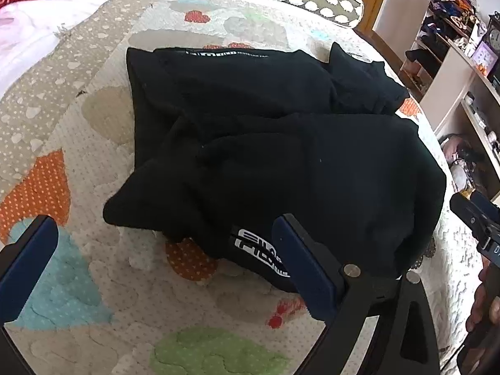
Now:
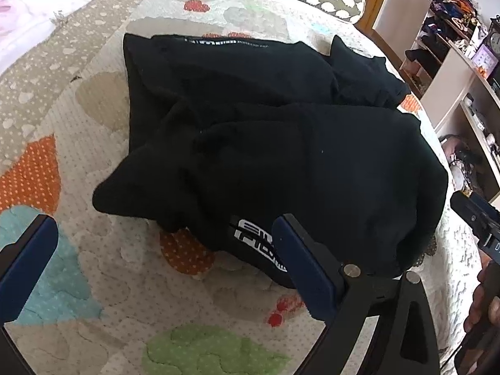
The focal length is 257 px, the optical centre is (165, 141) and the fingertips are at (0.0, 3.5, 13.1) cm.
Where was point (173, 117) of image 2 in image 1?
[176, 132]
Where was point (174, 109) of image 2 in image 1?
[177, 123]
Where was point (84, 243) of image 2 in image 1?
[94, 252]
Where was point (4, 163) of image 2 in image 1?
[14, 176]
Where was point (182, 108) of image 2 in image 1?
[184, 122]
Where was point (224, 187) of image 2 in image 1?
[226, 199]
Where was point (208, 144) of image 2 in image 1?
[210, 158]
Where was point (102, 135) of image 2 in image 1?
[108, 149]
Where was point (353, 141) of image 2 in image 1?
[351, 149]
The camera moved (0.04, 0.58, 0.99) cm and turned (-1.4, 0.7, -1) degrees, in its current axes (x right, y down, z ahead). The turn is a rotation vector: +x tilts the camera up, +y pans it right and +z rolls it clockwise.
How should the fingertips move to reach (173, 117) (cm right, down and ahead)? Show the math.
Match in image 1: (176, 132)
Lens distortion: small
Corrected for the turn = (176, 132) rotated by (1.4, -0.7, 1) degrees = (173, 126)
Shift in y = 126 − 117 = 9 px, too small to triangulate
Depth by eye ≈ 19.5 cm
Right of the camera = (x − centre x) × depth / focal length = (173 − 165) × 19.5 / 257 = 0.6 cm
Down from the camera = (y − centre y) × depth / focal length = (117 − 141) × 19.5 / 257 = -1.8 cm
From the fingertips = (right, down, depth) − fingertips = (0.6, -1.8, 19.5) − (0.0, 3.5, 13.1) = (0.6, -5.3, 6.4) cm
Would the fingertips close on that exact spot? no
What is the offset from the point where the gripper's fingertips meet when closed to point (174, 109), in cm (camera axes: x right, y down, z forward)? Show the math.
Match in image 1: (177, 123)
Lens distortion: small
Corrected for the turn = (177, 123) rotated by (1.4, -0.7, 1) degrees = (174, 117)
Shift in y = 117 − 109 = 8 px, too small to triangulate
Depth by eye ≈ 20.1 cm
Right of the camera = (x − centre x) × depth / focal length = (174 − 165) × 20.1 / 257 = 0.7 cm
Down from the camera = (y − centre y) × depth / focal length = (109 − 141) × 20.1 / 257 = -2.5 cm
From the fingertips = (right, down, depth) − fingertips = (0.7, -2.5, 20.1) − (0.0, 3.5, 13.1) = (0.7, -6.0, 7.0) cm
Would the fingertips close on that exact spot? no
